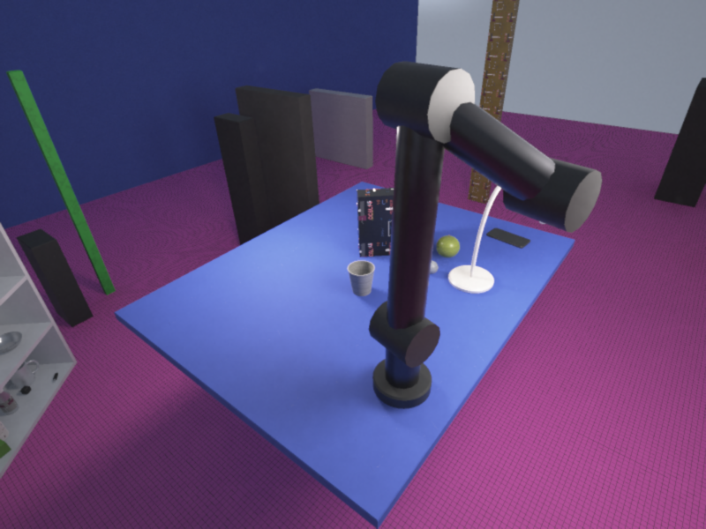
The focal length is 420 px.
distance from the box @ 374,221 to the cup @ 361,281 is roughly 0.24 m
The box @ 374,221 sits 1.37 m from the camera.
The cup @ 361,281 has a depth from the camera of 1.22 m.
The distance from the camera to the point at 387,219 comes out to 1.36 m.
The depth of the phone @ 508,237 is 1.50 m.
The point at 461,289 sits 1.25 m from the camera.
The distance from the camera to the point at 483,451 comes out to 1.51 m.
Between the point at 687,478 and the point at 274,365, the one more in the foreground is the point at 274,365.
